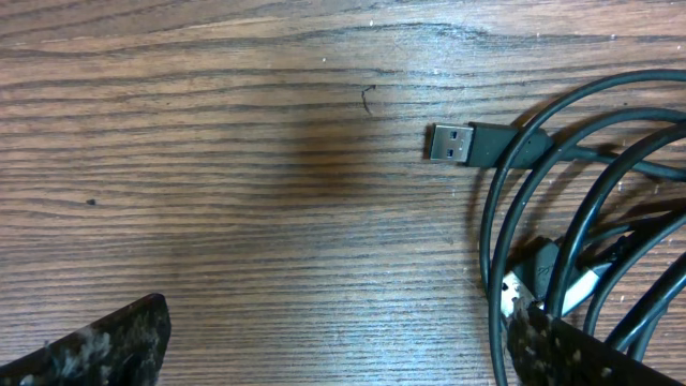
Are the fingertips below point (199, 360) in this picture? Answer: No.
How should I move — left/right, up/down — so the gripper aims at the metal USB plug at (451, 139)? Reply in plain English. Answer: The horizontal and vertical correction to target the metal USB plug at (451, 139) is 0.037 m to the right and 0.037 m up.
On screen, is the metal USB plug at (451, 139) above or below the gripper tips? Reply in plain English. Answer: The metal USB plug at (451, 139) appears above the gripper tips in the picture.
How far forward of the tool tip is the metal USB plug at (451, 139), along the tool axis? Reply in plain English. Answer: The approach depth from the fingertips to the metal USB plug at (451, 139) is about 0.043 m.
